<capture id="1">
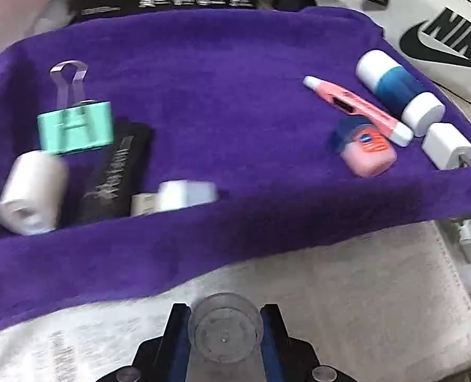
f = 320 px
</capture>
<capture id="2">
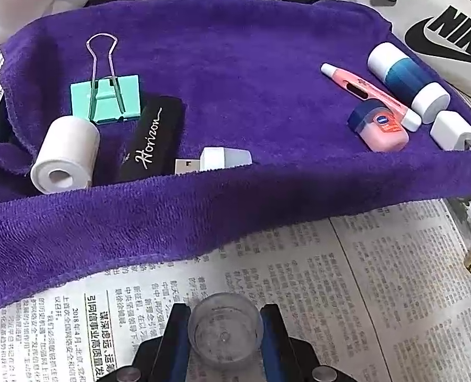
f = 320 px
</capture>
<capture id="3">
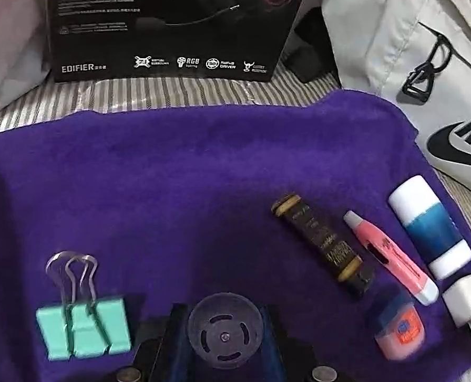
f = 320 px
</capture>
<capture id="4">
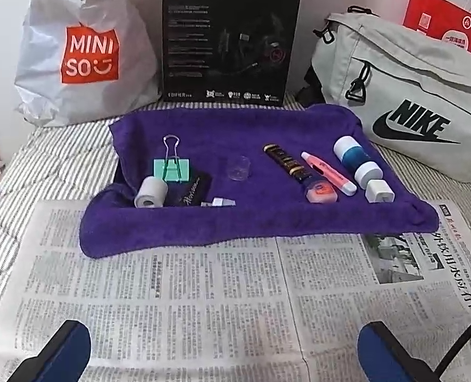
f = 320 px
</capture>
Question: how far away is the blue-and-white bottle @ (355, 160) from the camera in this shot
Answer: 39.3 centimetres

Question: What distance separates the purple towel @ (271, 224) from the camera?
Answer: 31.4 centimetres

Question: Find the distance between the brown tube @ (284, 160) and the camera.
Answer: 40.7 centimetres

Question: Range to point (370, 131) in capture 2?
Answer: 18.8 centimetres

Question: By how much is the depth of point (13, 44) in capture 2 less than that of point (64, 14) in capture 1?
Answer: 10.0 centimetres

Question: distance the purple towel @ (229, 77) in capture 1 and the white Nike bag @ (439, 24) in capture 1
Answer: 23.9 centimetres

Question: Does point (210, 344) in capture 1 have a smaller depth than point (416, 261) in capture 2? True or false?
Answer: True

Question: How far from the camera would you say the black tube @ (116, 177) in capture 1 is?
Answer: 15.0 centimetres

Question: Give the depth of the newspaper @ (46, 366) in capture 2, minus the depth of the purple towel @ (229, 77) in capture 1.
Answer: -13.8 centimetres

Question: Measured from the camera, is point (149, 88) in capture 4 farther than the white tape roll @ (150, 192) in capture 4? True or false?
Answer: True

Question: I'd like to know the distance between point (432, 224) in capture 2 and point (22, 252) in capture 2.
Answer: 21.9 centimetres

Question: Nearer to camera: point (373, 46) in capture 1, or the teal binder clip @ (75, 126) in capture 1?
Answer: The teal binder clip @ (75, 126) in capture 1

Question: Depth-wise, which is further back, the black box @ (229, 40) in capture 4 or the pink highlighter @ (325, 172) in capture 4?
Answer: The black box

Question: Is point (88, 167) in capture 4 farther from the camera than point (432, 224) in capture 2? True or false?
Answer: True

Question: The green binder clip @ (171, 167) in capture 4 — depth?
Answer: 37.1 centimetres

